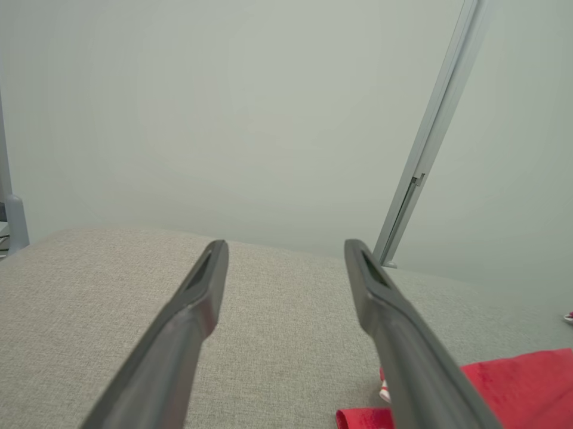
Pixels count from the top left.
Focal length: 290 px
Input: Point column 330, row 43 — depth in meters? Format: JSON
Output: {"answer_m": 0.607}
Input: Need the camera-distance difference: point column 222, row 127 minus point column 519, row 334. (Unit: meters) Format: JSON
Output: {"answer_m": 0.290}
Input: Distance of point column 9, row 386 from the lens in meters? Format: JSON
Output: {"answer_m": 0.210}
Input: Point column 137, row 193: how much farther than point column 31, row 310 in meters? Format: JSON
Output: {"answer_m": 0.453}
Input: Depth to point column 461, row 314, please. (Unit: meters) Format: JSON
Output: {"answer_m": 0.402}
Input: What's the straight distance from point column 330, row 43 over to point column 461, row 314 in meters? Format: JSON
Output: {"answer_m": 0.560}
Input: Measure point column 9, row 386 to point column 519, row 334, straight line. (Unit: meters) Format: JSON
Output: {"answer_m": 0.545}
